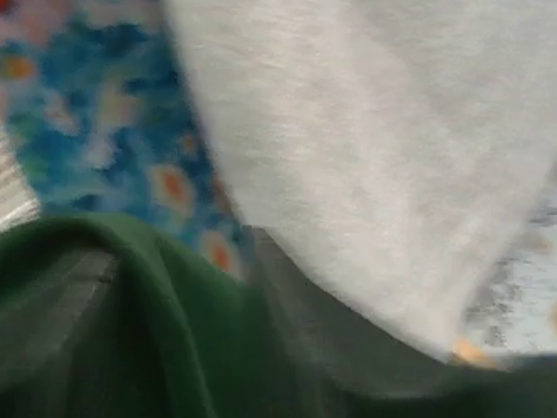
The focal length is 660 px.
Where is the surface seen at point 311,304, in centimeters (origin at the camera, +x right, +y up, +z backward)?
(0.5, -1.4, -10.0)

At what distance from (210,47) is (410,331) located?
0.204m

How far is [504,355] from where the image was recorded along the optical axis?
482 millimetres

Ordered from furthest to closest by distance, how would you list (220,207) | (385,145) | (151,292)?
(220,207) > (385,145) > (151,292)

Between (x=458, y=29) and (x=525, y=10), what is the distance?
0.195ft

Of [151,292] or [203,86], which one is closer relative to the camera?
[151,292]

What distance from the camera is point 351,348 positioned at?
0.085 metres

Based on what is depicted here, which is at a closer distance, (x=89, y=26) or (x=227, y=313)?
(x=227, y=313)

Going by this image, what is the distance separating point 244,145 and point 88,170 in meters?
0.064

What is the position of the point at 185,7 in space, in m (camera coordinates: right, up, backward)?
(-0.027, 0.059, -0.188)

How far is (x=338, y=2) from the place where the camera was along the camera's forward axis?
227 millimetres

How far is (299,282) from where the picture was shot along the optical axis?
111mm

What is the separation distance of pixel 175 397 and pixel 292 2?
12.3 centimetres

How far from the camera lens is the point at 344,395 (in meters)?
0.064

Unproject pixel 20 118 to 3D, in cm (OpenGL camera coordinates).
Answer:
(-8.8, 3.1, -21.4)

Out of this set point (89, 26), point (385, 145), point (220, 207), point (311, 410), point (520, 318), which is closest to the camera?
point (311, 410)

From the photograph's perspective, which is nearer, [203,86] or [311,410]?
[311,410]

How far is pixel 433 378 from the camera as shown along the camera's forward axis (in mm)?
69

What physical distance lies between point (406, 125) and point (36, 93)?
0.171 m

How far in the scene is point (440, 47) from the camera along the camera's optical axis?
0.301 meters

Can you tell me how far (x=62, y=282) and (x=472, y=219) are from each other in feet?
1.159

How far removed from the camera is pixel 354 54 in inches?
9.76

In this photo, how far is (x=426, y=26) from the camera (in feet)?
0.930
